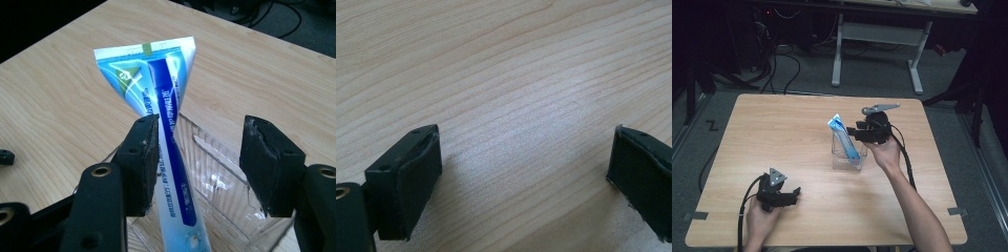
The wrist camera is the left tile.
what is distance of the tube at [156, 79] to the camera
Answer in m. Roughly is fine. 0.13 m
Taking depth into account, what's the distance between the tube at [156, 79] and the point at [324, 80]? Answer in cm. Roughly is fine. 28 cm
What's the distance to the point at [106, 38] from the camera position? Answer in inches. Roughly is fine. 17 in
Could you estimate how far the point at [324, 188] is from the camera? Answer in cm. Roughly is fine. 6 cm
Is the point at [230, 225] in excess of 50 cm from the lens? no
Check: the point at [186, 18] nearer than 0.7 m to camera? yes
